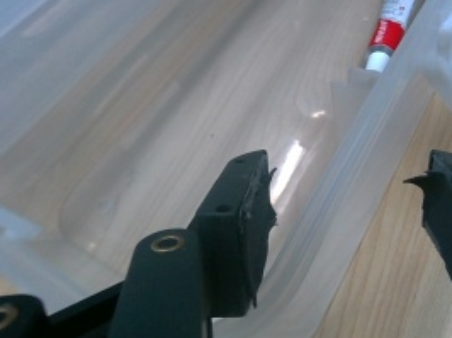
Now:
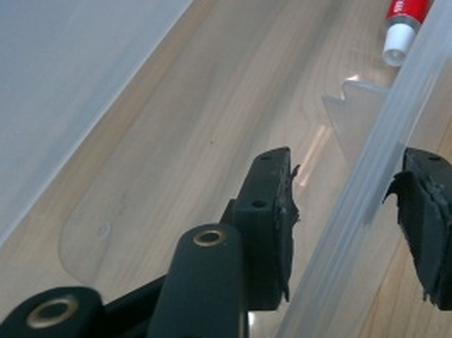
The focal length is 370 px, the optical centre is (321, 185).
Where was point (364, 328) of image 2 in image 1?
[348, 273]
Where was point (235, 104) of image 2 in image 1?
[235, 99]
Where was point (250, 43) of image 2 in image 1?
[249, 52]
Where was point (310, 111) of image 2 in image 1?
[301, 107]
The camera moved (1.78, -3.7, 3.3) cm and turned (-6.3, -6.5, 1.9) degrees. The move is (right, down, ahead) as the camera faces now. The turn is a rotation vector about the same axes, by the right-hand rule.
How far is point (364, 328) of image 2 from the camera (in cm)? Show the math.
Match in image 1: (348, 273)
Lens distortion: small
Without the rotation = (348, 273) rotated by (6.3, 6.5, -1.9) degrees = (392, 230)
Shift in y = 230 − 328 = -98 px
Pixels from centre = 230 − 185 = 45 px
Depth = (focal length × move down − pixels from centre × move ahead) ÷ shift = (370 × (-3.7) − 45 × 3.3) ÷ (-98) = (-1369 − 148.5) ÷ (-98) = -1517.5 ÷ (-98) = 15.5 cm
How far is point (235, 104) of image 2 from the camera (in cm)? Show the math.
Match in image 1: (235, 99)
Lens distortion: small
Without the rotation = (235, 99) rotated by (6.3, 6.5, -1.9) degrees = (273, 59)
Shift in y = 59 − 104 = -45 px
Pixels from centre = 59 − 185 = -126 px
Depth = (focal length × move down − pixels from centre × move ahead) ÷ shift = (370 × (-3.7) − (-126) × 3.3) ÷ (-45) = (-1369 − (-415.8)) ÷ (-45) = -953.2 ÷ (-45) = 21.2 cm
